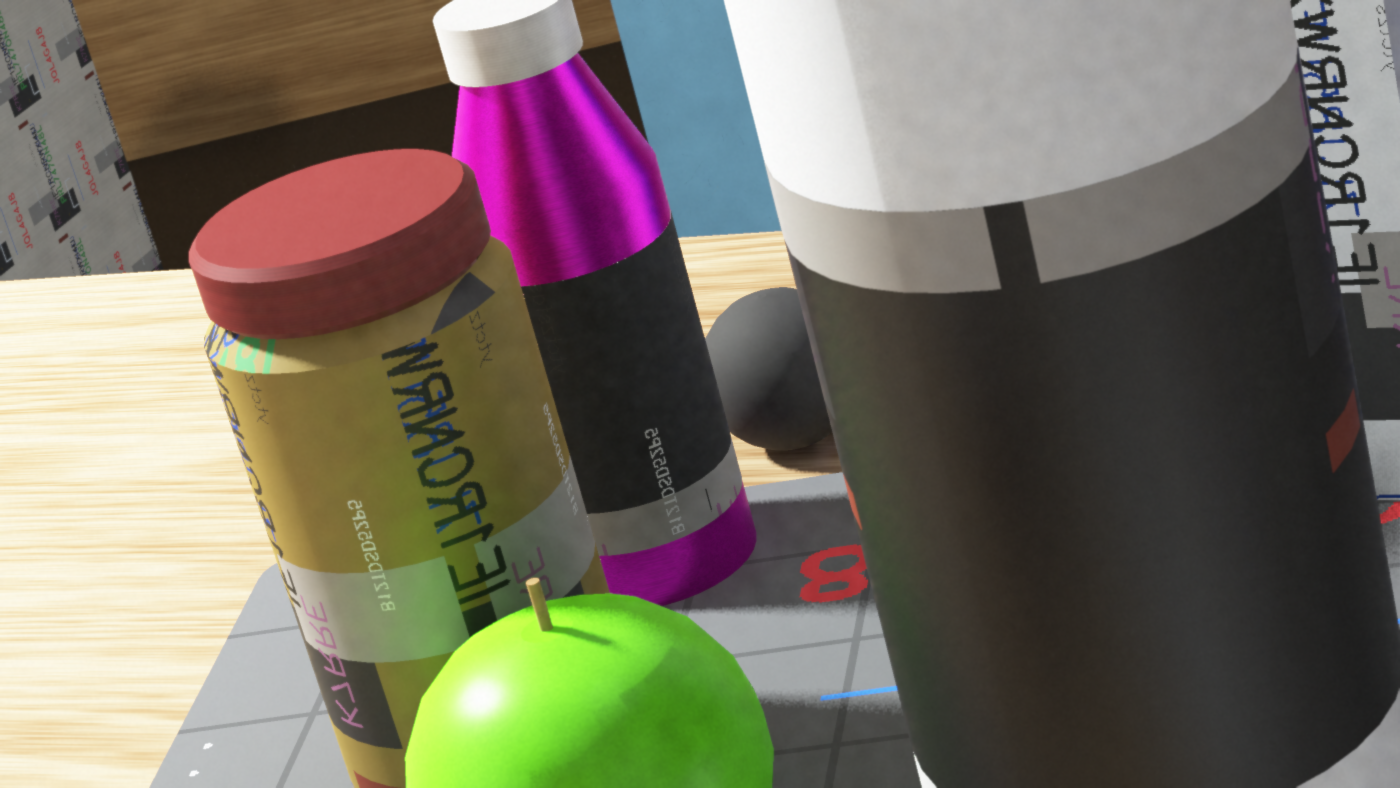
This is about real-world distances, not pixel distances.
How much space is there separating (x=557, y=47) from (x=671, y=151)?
6.365 ft

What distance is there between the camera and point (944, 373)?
50.3cm

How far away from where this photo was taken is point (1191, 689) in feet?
1.709

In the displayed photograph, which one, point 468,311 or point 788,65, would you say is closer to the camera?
point 788,65

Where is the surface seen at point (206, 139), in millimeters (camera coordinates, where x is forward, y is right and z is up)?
(4049, -622, 321)

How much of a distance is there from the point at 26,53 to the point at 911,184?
2.382 metres

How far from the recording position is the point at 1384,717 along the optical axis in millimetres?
546

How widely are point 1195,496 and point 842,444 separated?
0.062 m

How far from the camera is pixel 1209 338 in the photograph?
49.9 centimetres

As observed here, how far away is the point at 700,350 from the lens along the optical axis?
72.2cm

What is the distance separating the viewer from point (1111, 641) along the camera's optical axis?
517 millimetres

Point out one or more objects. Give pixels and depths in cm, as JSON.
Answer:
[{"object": "jar", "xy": [389, 427], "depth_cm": 61.1}]

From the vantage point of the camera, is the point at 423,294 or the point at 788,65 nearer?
the point at 788,65

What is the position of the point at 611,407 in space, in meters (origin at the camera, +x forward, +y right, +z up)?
(0.709, -0.020, -0.003)

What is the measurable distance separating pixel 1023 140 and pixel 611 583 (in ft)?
0.885

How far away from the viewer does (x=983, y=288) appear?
49.3 cm

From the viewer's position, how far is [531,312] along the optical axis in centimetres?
70.1

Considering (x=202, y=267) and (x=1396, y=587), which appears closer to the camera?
(x=202, y=267)
